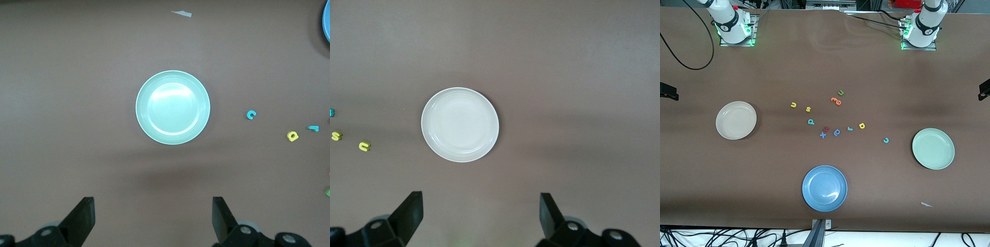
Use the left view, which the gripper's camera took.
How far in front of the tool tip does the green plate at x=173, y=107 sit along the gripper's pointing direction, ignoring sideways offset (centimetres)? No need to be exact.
40 centimetres forward.

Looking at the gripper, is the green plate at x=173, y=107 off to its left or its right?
Right!

